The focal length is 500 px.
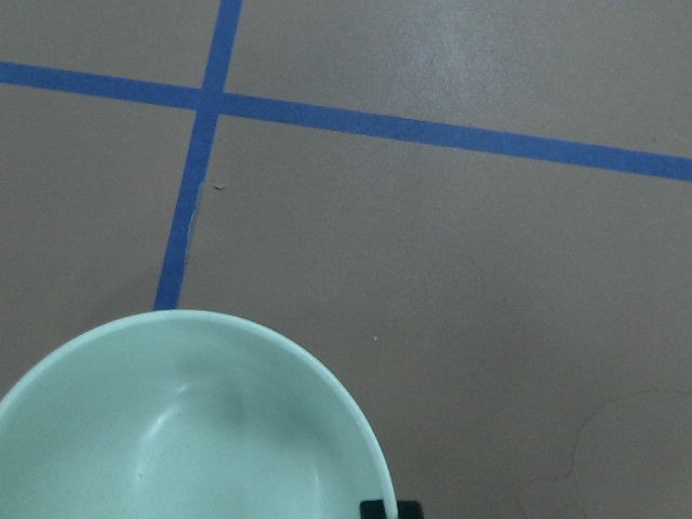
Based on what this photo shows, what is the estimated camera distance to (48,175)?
0.731 feet

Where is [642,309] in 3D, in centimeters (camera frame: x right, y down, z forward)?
(12.7, 2.2, 21.2)

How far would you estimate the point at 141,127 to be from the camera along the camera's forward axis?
22.5cm

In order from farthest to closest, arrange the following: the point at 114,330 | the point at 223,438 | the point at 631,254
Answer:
1. the point at 631,254
2. the point at 223,438
3. the point at 114,330

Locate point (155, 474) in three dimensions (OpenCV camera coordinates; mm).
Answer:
(-73, 83, 190)

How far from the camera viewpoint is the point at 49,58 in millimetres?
230

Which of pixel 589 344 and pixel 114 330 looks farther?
pixel 589 344

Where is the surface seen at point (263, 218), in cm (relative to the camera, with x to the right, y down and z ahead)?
(-3.6, -1.7, 21.9)

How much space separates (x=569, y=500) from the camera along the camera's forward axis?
204 mm

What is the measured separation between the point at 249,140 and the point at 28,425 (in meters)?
0.138

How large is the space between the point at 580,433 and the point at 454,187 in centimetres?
11.6

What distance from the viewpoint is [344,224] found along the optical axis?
21.9cm

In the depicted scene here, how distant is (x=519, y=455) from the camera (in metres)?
0.206

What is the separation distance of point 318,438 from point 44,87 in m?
0.198

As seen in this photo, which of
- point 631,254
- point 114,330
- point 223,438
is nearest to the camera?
point 114,330

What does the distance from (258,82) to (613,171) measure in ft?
0.535

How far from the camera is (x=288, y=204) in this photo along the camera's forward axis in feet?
0.722

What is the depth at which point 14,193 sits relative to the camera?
0.222m

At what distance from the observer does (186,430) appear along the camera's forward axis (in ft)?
0.634

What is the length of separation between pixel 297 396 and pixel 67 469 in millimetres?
83

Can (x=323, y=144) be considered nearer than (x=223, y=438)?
No

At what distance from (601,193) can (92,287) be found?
22.6 centimetres
